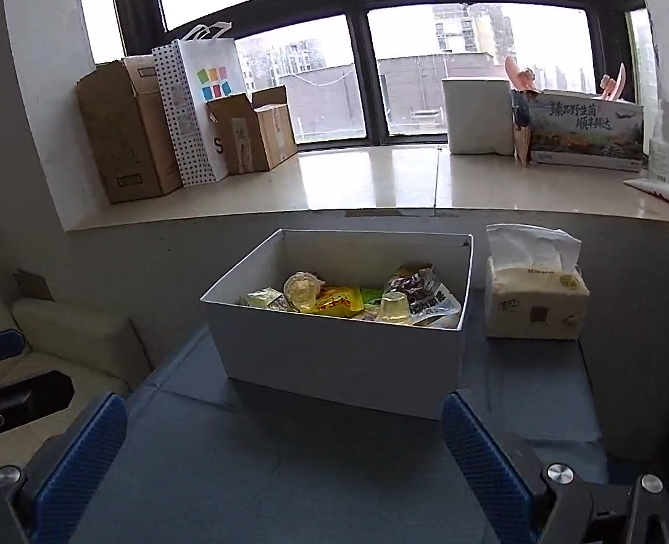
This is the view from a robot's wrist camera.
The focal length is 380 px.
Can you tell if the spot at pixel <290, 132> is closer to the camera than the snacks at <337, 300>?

no

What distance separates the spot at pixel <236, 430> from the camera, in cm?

approximately 38.9 cm

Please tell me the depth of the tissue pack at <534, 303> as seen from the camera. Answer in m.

approximately 0.428 m

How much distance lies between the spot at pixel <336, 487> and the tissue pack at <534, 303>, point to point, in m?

approximately 0.315 m

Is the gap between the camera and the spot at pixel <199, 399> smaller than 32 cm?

no

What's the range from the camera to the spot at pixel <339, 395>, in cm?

approximately 40.6 cm

